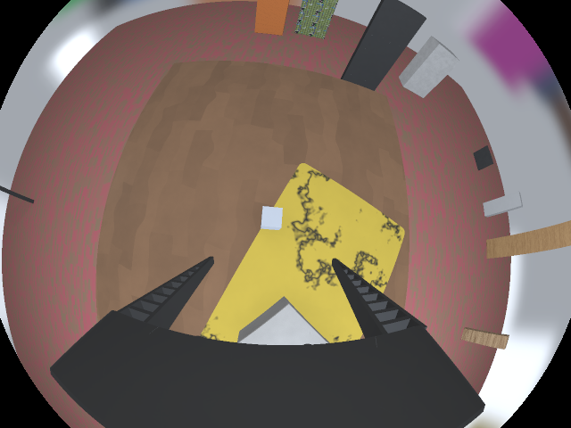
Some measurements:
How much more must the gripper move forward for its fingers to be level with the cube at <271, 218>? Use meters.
0.109 meters
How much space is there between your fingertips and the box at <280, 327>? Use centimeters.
12.0 centimeters
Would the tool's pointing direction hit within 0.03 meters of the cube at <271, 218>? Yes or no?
yes
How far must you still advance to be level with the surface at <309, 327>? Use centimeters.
4.6 centimeters
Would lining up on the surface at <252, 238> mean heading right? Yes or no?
no
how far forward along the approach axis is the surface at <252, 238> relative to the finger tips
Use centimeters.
12.3 centimeters
